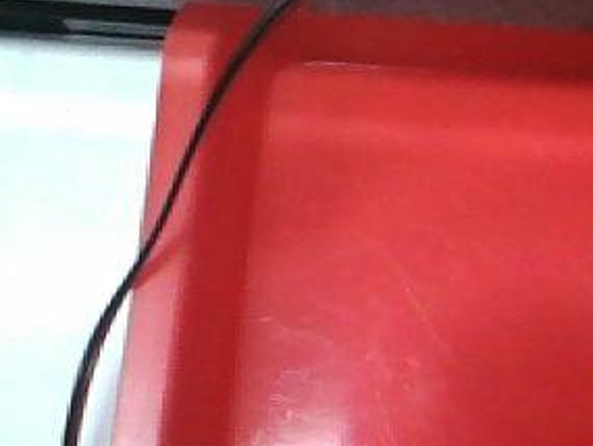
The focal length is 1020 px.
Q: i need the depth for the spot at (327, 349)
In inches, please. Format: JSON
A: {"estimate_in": 11.3}
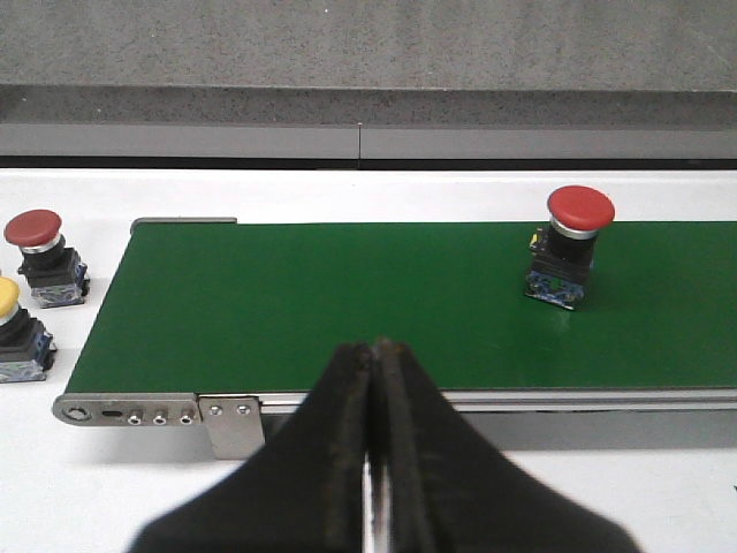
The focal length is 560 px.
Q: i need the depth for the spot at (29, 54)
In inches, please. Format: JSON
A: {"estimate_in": 21.0}
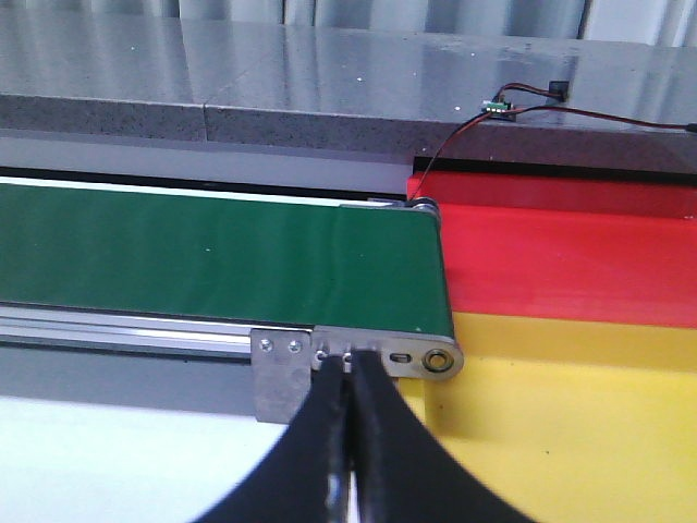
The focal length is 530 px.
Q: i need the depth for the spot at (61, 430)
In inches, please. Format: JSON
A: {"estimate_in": 12.3}
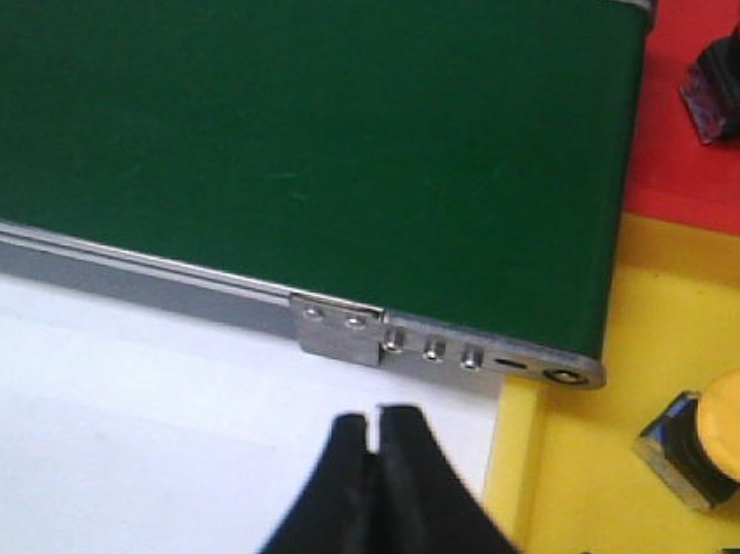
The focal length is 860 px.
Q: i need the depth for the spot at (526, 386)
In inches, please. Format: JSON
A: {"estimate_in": 13.1}
